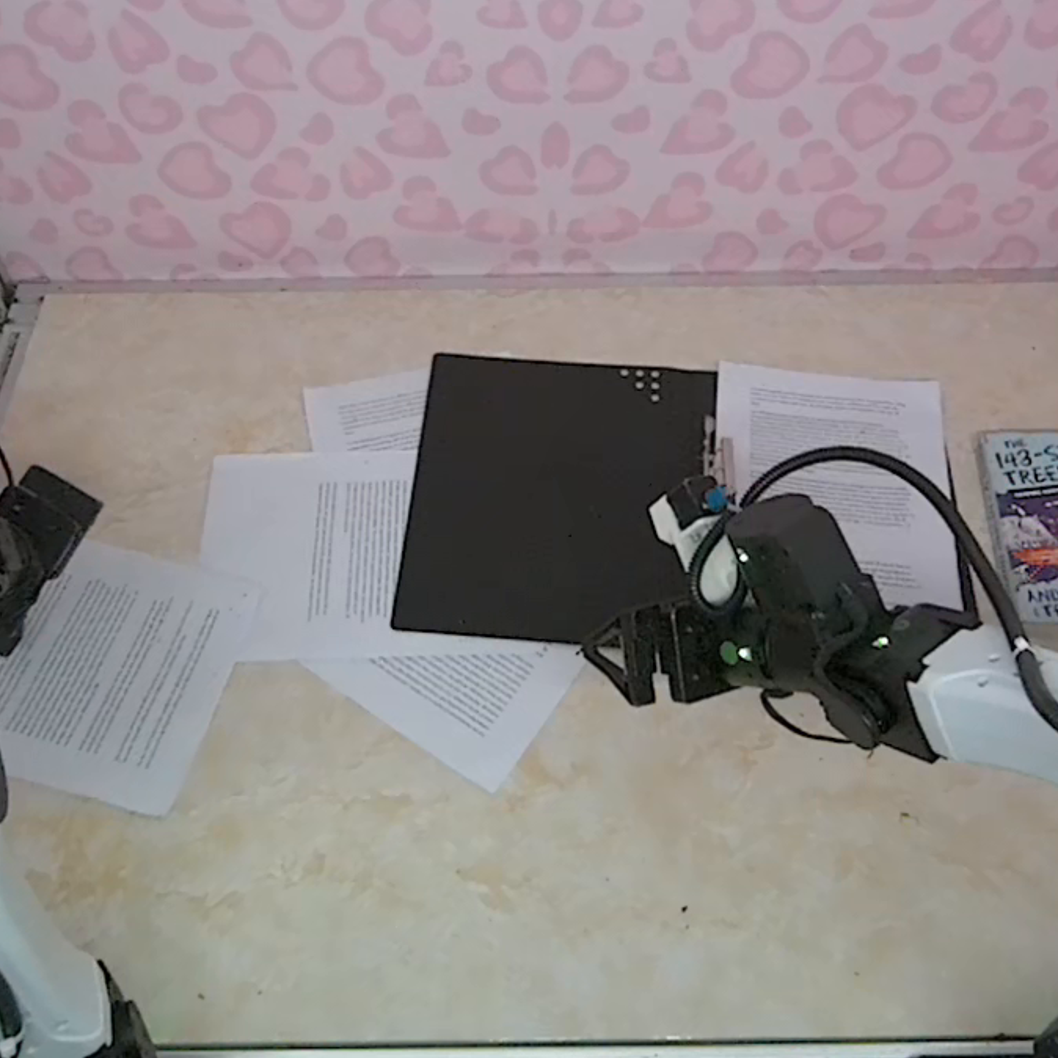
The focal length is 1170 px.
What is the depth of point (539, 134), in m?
1.13
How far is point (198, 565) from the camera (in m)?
1.04
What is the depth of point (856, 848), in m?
0.86
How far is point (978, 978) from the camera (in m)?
0.82
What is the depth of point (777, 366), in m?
1.18
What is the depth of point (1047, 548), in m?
1.00
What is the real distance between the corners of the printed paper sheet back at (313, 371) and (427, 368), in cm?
11.3
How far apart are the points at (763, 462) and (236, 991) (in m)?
0.62
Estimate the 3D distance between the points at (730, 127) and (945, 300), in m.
0.30
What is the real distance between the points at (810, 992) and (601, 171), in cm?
73.3
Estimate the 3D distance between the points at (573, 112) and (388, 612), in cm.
49.5
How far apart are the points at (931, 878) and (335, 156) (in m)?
0.81
